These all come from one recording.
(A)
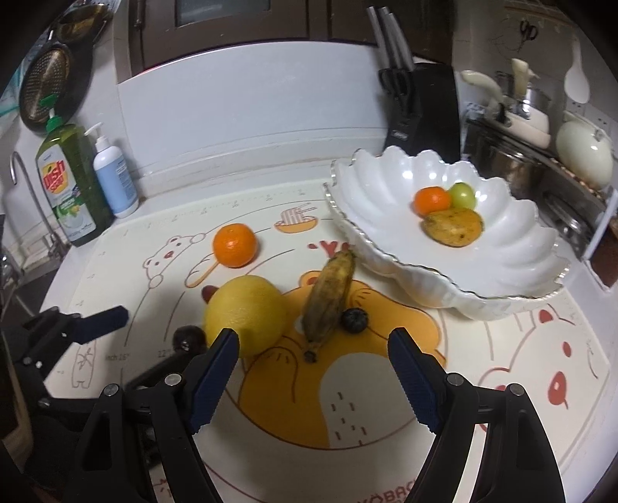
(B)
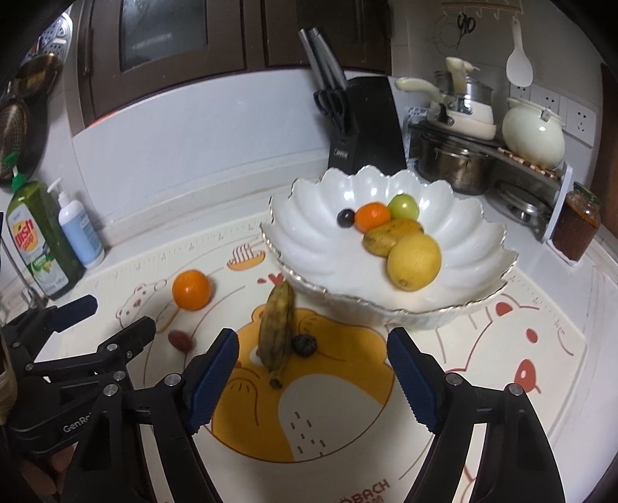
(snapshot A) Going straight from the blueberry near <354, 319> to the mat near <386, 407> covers 7 centimetres.
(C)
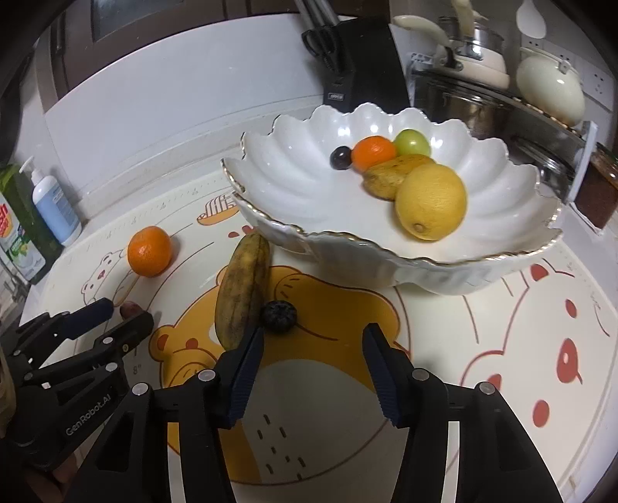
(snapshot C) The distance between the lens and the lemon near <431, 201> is 14 centimetres.
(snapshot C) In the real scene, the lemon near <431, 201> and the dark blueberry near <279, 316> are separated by 12 centimetres, point to point.
